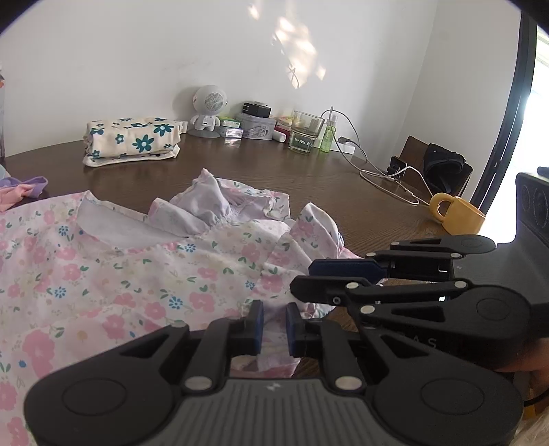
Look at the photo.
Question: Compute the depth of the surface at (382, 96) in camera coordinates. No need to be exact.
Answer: Close to 1046 millimetres.

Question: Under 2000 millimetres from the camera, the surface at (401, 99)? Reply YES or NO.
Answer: YES.

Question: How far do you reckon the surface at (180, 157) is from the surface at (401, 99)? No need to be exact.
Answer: Looks like 1380 millimetres.

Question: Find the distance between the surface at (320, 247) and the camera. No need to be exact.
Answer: Depth: 227 millimetres.

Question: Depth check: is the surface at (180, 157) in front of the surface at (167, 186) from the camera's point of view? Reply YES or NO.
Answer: NO.

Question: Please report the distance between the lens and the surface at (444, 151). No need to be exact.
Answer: Looks like 999 millimetres.

